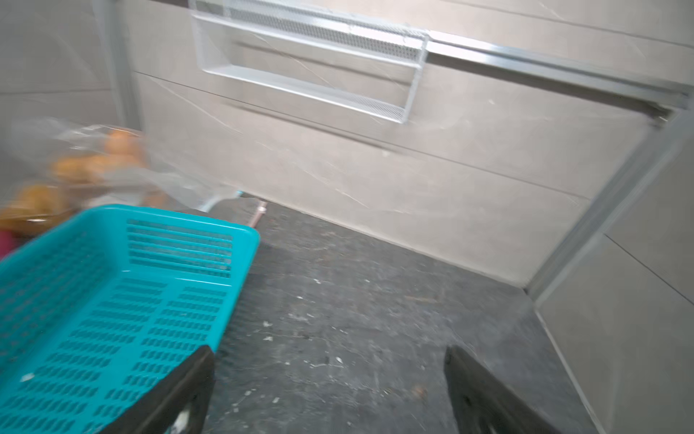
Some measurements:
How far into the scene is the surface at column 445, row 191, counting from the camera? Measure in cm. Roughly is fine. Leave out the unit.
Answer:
58
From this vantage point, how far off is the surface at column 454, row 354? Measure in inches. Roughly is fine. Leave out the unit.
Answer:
4
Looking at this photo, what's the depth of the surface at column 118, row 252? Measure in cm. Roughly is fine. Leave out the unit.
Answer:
39
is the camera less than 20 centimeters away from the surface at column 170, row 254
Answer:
no
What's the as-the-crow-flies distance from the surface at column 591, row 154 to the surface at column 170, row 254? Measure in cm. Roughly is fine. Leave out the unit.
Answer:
80
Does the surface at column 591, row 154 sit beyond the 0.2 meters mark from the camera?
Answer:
yes
